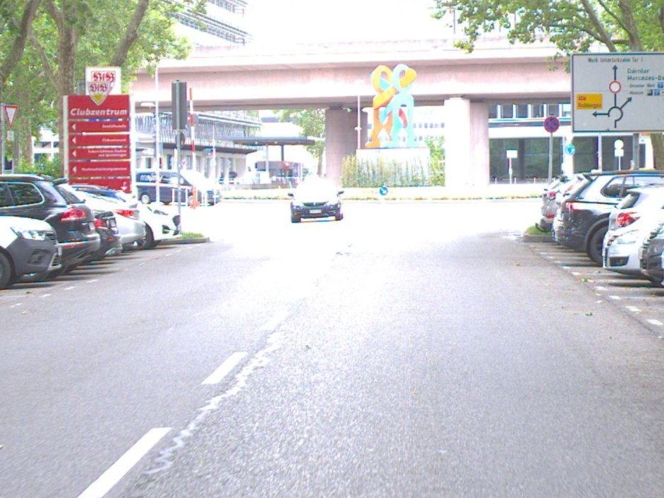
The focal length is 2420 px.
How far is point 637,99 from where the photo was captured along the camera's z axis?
187ft

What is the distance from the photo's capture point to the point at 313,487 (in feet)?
38.8

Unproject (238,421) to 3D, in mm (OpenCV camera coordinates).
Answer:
(-574, 1060, 15047)

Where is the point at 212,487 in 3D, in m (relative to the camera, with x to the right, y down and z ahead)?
(-0.58, 1.15, 11.83)

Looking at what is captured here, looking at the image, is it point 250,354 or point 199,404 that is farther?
point 250,354

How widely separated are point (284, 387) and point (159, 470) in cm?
495

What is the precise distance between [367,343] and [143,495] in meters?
10.5

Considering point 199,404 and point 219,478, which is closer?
point 219,478

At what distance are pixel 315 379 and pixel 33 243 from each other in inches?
727

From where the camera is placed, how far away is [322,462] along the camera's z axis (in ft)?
41.9

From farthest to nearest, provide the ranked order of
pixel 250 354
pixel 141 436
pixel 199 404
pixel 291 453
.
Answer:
1. pixel 250 354
2. pixel 199 404
3. pixel 141 436
4. pixel 291 453

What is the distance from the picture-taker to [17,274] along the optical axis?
35.9 meters

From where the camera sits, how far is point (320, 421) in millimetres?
14907

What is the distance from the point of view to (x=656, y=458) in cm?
1304

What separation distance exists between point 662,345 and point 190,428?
25.7 ft

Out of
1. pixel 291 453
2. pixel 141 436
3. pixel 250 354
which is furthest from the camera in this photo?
pixel 250 354

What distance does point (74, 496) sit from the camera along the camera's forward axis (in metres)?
11.5

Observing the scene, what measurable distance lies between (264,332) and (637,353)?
4225 millimetres

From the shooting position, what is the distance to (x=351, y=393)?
16.7m

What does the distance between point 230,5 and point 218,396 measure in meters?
58.5

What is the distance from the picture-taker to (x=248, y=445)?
1365 cm

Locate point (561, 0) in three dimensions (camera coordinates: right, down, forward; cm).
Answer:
(654, -704, 6863)
